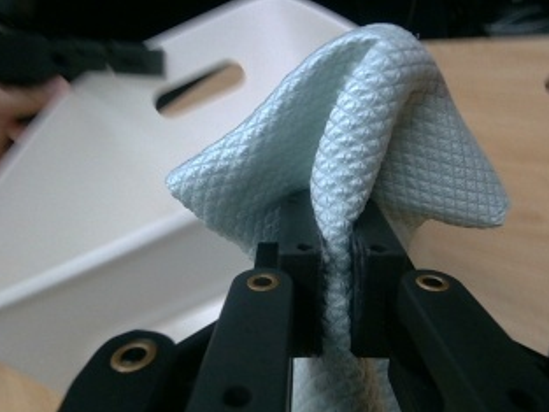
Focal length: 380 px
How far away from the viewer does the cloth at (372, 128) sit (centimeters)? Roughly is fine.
Approximately 9 cm.
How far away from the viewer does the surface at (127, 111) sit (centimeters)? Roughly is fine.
Approximately 32 cm.
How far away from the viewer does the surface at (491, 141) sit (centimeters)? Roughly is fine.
Approximately 30 cm.
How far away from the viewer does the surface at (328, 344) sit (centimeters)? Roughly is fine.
Approximately 8 cm.
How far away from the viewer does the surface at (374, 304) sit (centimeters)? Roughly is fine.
Approximately 8 cm.
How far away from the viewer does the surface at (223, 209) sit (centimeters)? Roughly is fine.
Approximately 10 cm.
